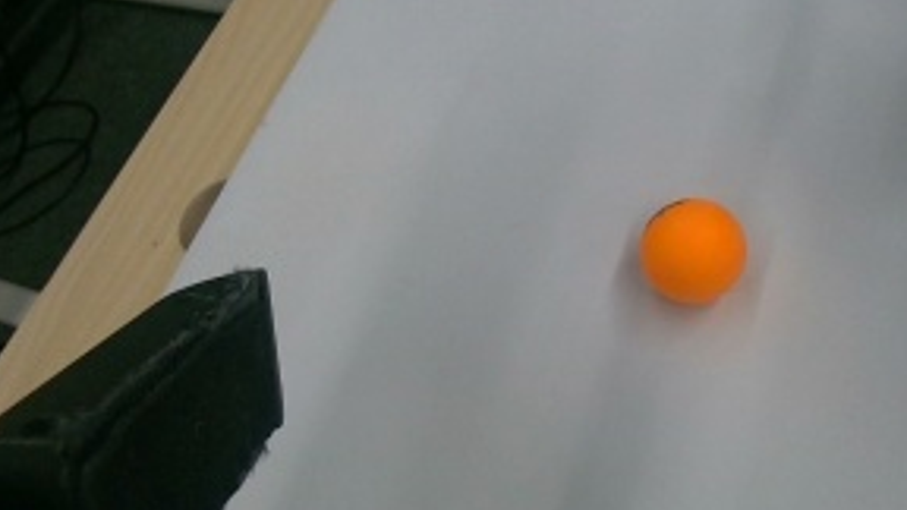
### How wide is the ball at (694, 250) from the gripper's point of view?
0.039 meters

